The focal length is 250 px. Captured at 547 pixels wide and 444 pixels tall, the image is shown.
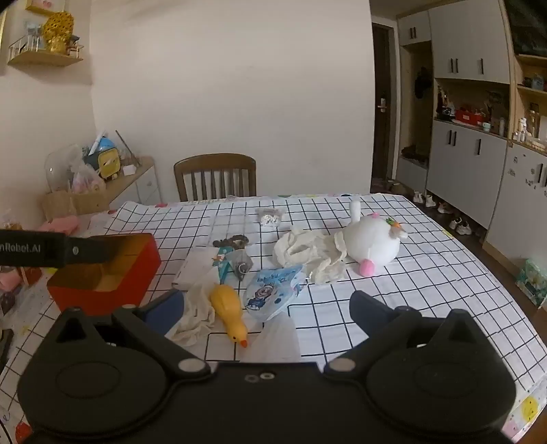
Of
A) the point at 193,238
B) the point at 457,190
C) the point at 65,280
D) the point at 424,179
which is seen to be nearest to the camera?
the point at 65,280

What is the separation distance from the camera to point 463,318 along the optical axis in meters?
0.070

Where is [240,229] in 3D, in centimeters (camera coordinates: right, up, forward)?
(-6.8, 0.9, 59.0)

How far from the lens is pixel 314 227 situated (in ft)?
1.901

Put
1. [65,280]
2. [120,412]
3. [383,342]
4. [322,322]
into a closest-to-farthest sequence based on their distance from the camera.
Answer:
1. [120,412]
2. [383,342]
3. [322,322]
4. [65,280]

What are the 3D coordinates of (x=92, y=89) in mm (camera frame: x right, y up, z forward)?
(-1002, 812, 1003)

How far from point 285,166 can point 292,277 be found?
1109 millimetres

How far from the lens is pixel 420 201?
2.414 meters

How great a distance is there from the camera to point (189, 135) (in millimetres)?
1243

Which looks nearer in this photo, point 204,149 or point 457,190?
point 204,149

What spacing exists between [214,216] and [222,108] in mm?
819

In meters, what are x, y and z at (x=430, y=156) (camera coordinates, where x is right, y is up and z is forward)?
(1.715, 0.808, 2.219)

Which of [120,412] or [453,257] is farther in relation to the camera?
[453,257]

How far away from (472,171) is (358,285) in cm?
216.3

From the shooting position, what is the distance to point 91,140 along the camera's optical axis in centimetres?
108.5

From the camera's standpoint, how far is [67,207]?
702 millimetres

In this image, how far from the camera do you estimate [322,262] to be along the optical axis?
41.5cm

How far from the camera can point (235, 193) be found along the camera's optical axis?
1328 millimetres

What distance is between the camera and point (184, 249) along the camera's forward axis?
52.4 centimetres

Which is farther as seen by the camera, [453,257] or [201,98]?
[201,98]

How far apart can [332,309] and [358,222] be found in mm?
167

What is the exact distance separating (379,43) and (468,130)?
166.8cm

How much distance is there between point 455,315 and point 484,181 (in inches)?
91.16
